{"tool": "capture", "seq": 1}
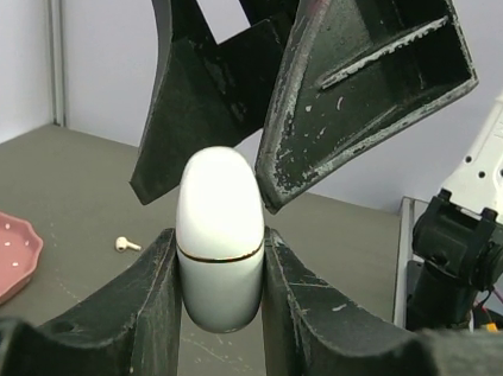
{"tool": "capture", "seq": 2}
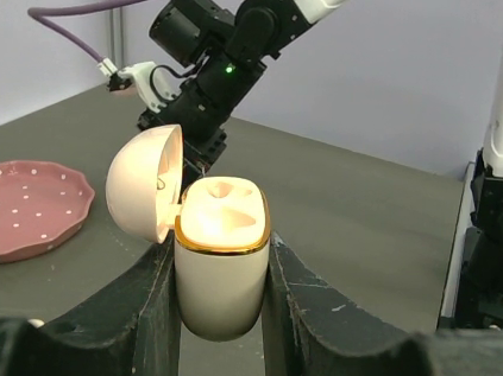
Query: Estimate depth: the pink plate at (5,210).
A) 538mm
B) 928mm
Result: A) 538mm
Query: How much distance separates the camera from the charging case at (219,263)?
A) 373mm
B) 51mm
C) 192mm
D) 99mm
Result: D) 99mm
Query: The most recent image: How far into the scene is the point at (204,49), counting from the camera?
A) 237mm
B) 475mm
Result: B) 475mm
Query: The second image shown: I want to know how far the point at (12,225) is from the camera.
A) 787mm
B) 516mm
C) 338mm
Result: B) 516mm
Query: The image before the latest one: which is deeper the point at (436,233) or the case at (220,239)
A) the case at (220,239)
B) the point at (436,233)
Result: B) the point at (436,233)
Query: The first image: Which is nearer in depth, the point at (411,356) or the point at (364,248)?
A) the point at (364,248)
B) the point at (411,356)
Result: B) the point at (411,356)
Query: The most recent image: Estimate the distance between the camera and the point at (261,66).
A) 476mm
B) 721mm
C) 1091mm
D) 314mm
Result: A) 476mm
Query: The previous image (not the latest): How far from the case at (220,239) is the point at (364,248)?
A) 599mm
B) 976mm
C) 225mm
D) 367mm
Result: A) 599mm
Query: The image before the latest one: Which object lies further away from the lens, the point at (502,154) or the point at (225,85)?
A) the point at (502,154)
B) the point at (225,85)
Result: A) the point at (502,154)
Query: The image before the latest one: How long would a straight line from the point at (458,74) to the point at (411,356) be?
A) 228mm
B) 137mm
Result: B) 137mm
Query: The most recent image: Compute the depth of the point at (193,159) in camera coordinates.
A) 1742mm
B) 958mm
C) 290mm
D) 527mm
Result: D) 527mm
